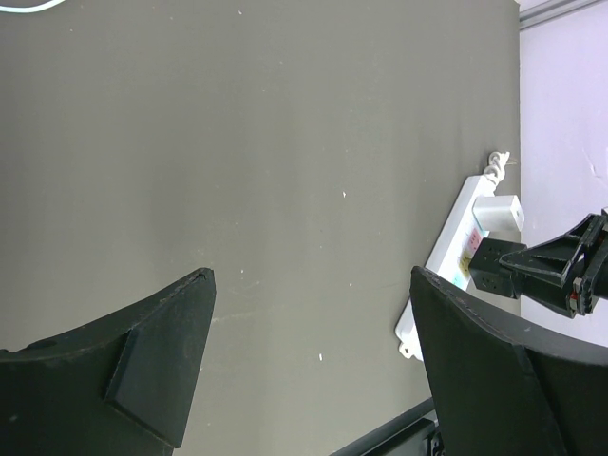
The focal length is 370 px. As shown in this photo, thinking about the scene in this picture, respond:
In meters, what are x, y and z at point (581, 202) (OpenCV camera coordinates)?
(0.539, -0.051, 0.725)

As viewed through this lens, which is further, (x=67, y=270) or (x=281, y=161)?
(x=281, y=161)

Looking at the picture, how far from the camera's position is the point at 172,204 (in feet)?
1.002

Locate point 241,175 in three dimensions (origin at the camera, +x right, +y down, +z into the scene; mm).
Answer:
(-63, -50, 346)

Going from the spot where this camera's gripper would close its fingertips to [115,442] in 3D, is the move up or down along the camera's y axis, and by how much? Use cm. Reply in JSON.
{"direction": "down", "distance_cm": 2.6}

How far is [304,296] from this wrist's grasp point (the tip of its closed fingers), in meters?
0.252

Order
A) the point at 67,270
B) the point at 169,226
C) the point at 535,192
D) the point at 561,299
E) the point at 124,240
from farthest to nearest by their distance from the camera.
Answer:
the point at 535,192 → the point at 561,299 → the point at 169,226 → the point at 124,240 → the point at 67,270

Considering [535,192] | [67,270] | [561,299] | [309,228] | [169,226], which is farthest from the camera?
[535,192]

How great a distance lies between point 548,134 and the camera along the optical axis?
76.3 centimetres

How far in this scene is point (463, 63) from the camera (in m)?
0.605

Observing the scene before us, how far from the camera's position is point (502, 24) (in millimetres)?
698

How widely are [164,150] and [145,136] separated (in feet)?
0.058

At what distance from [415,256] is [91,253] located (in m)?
0.402

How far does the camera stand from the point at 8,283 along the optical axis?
238 mm

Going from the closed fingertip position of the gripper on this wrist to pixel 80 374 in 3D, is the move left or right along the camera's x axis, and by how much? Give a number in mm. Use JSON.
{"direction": "left", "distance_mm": 41}

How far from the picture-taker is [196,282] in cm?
12.6

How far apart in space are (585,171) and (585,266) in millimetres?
379

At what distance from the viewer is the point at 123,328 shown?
0.280 feet

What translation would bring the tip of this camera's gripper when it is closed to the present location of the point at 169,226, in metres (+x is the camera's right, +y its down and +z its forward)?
(-0.115, -0.021, 0.155)

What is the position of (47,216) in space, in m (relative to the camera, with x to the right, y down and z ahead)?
(-0.179, -0.009, 0.251)

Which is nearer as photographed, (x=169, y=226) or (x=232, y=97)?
(x=169, y=226)

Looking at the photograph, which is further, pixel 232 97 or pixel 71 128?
pixel 232 97

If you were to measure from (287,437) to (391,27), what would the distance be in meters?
0.512

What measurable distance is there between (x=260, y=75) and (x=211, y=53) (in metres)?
0.052

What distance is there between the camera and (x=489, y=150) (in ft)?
2.191

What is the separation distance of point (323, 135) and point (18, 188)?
279 millimetres

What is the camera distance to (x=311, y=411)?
1.325ft
